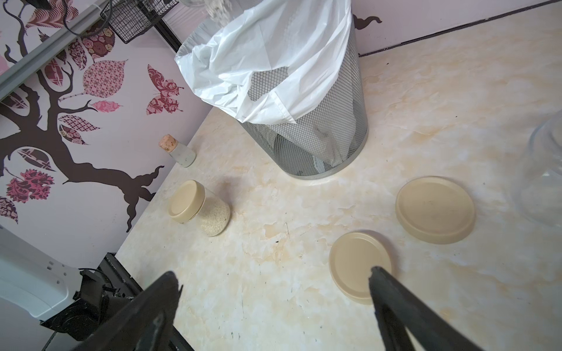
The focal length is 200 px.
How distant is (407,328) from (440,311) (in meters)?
0.23

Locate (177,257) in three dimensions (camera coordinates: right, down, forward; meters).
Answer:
(-0.239, 0.204, 0.486)

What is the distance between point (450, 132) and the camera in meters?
0.32

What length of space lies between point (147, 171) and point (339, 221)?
2.421ft

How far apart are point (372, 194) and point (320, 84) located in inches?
7.78

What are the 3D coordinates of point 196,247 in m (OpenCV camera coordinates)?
(-0.185, 0.175, 0.470)

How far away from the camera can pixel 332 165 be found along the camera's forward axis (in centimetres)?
37.1

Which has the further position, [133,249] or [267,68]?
[133,249]

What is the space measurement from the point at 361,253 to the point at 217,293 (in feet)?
0.90

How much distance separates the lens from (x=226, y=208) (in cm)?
45.4

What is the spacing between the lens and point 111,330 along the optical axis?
0.06 m

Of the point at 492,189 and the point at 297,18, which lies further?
the point at 492,189

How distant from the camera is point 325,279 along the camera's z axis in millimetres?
296

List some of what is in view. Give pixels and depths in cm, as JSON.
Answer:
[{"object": "sealed jar", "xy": [200, 209], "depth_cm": 39.3}, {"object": "corked bottle", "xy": [179, 150], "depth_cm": 67.5}]

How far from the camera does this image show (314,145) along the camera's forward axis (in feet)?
1.08

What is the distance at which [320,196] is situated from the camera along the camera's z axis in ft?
1.23

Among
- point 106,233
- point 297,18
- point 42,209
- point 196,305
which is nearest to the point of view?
point 297,18

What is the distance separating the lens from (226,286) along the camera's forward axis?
0.37 metres
